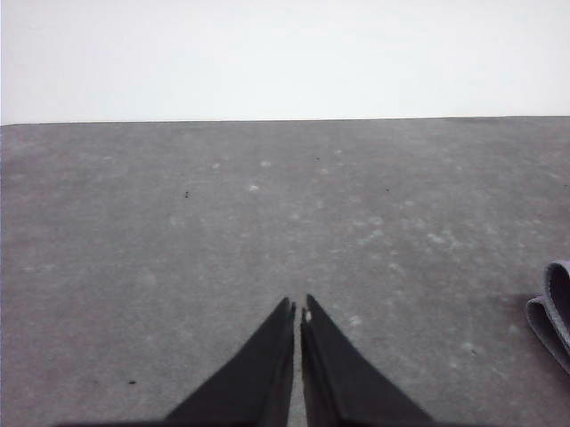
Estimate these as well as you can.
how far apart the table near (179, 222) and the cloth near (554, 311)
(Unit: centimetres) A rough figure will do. 33 cm
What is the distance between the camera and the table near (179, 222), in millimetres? 412 mm
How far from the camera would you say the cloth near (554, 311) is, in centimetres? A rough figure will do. 27 cm
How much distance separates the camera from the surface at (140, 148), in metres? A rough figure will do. 0.59 m
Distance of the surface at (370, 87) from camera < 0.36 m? no
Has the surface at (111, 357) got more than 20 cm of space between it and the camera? yes
